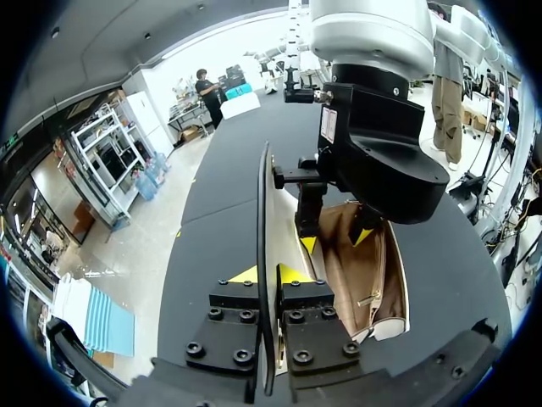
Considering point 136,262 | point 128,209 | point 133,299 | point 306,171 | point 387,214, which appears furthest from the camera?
point 128,209

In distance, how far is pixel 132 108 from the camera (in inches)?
108.93

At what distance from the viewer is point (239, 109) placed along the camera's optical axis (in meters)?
1.346

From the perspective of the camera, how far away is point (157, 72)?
3.220 m

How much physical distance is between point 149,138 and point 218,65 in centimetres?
260.0

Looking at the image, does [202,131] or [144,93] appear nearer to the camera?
[144,93]

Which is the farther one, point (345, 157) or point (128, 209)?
point (128, 209)

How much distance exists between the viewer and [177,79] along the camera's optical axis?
3615 millimetres

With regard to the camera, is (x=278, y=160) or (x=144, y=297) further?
(x=144, y=297)

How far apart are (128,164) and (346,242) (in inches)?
158.99

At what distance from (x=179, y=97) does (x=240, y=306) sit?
5590mm

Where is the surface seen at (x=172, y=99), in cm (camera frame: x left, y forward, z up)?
(278.4, 391.4, 290.6)

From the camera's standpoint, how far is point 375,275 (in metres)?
0.207

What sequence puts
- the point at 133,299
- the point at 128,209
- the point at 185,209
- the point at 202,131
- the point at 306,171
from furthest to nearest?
the point at 202,131, the point at 128,209, the point at 133,299, the point at 185,209, the point at 306,171

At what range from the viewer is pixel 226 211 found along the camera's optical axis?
0.470 m

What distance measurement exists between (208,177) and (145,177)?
111.14 inches

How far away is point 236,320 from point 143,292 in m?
1.950

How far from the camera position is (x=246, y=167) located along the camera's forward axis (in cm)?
61.2

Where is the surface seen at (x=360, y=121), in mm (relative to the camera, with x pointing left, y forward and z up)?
(-62, 104, 56)

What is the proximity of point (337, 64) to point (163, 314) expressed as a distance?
499 millimetres

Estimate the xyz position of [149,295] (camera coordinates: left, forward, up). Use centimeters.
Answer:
(116.0, 125.4, -89.1)

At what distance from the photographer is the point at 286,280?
0.092 meters

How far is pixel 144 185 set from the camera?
2.573 meters
